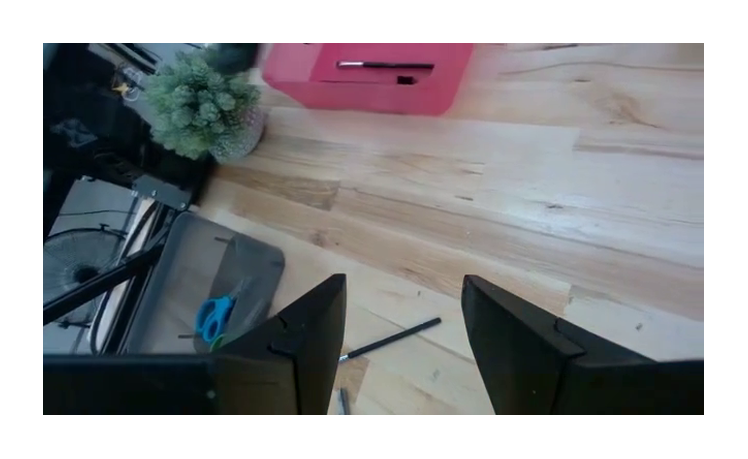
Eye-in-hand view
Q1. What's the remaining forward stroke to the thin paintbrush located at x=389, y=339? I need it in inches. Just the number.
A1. 7.0

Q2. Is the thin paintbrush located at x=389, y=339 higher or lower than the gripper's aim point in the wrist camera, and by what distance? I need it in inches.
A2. down by 6.3

